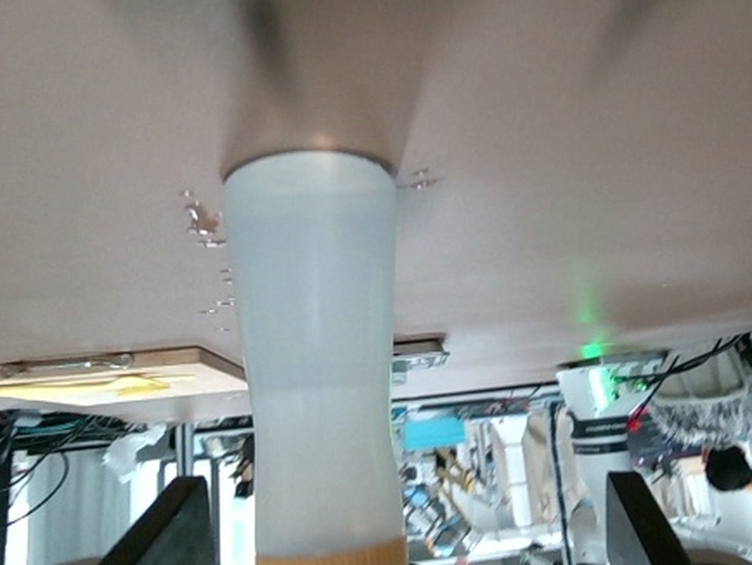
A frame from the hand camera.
To line up with the bottle near (x=317, y=389), the gripper must shift left.
The gripper's remaining advance to be level with the bottle near (x=317, y=389) is seven centimetres.
